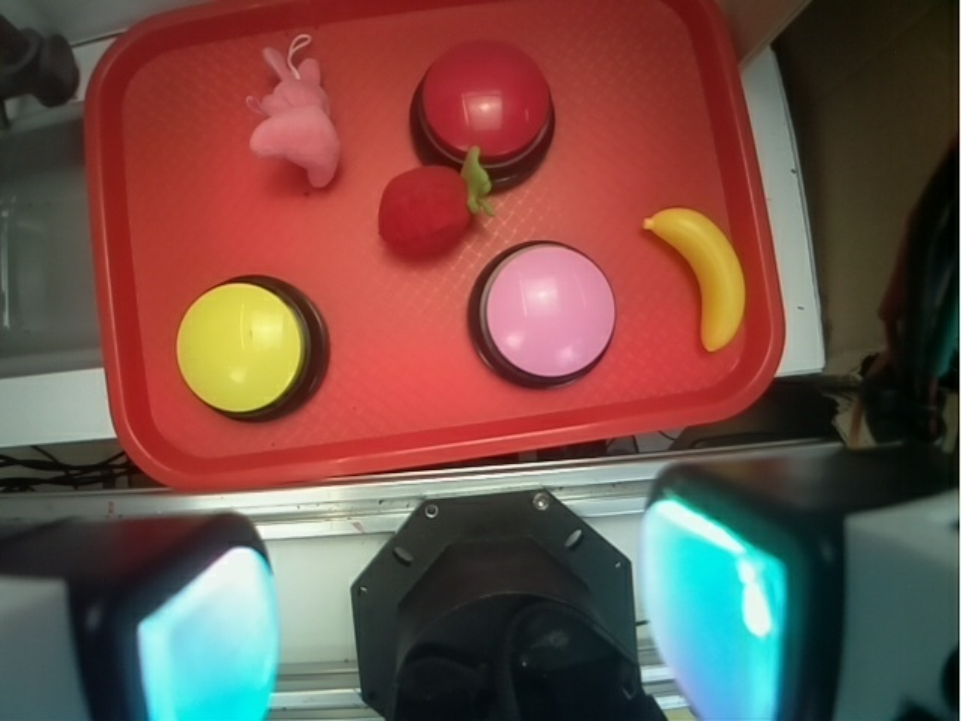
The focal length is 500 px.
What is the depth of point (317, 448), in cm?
29.8
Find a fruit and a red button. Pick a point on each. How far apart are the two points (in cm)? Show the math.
Fruit: at (422, 211), depth ≈ 26.9 cm
Red button: at (485, 101), depth ≈ 26.9 cm
Difference in the image plane ≈ 7.1 cm
Depth difference = 26.9 − 26.9 = 0.0 cm
Straight-line distance = √(difference in the image plane² + depth difference²) = √(7.1² + 0.0²) = 7.1 cm
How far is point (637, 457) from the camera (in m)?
0.286
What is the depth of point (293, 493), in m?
0.283
